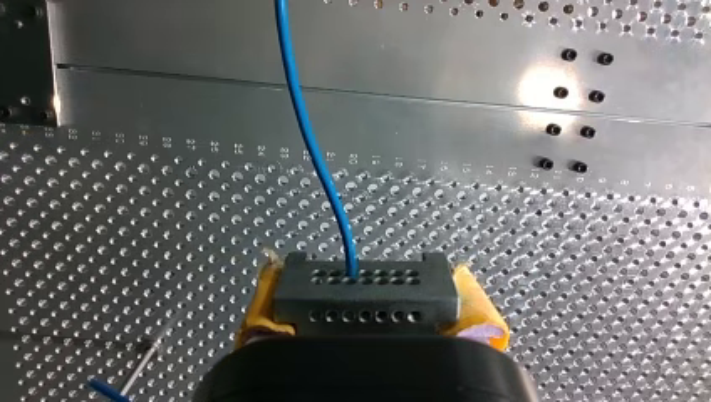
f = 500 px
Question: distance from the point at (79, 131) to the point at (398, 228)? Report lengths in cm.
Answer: roughly 28.6 cm

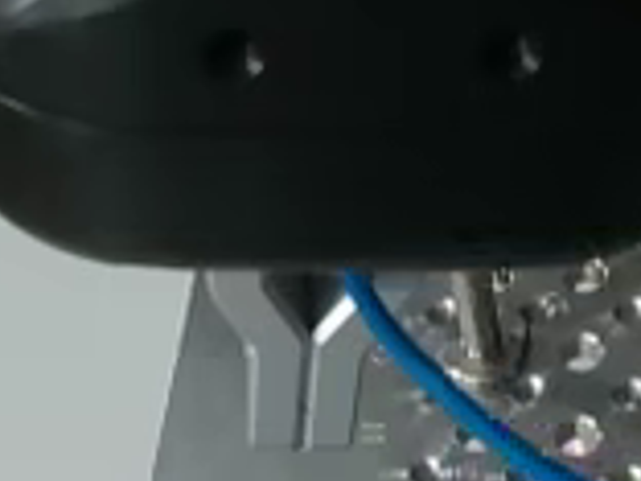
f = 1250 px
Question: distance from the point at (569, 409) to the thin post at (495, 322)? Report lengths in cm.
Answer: roughly 2.4 cm

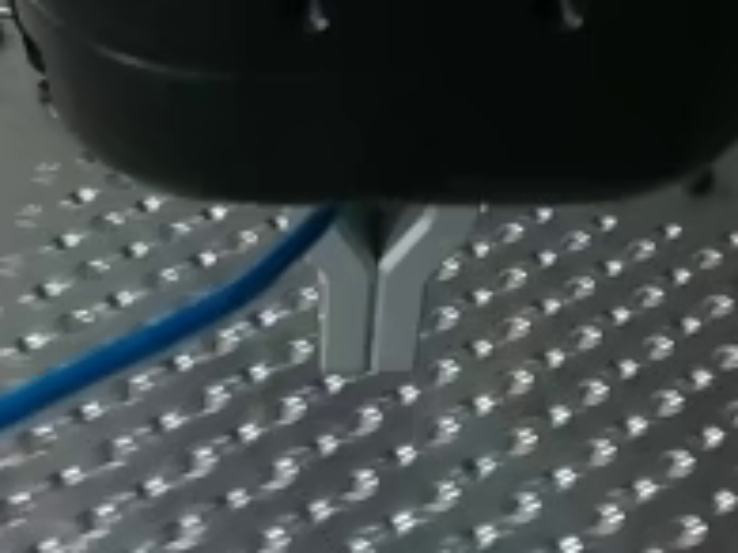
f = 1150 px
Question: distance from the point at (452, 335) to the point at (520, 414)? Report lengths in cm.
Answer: roughly 3.1 cm

